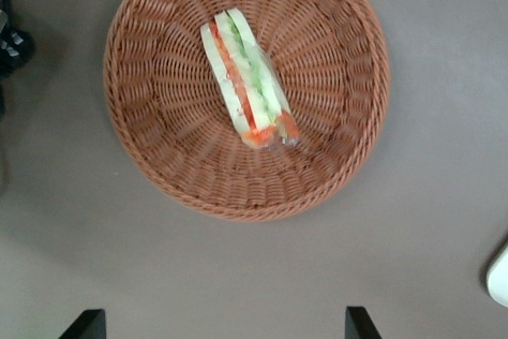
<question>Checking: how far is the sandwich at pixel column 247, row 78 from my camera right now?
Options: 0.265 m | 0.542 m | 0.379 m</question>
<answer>0.379 m</answer>
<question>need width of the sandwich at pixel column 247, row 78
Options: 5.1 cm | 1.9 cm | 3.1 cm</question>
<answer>5.1 cm</answer>
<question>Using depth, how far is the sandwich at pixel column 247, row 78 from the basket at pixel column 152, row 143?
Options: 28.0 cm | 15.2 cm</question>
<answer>15.2 cm</answer>
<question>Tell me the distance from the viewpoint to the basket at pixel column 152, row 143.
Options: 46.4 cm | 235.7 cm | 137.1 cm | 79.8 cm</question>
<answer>46.4 cm</answer>
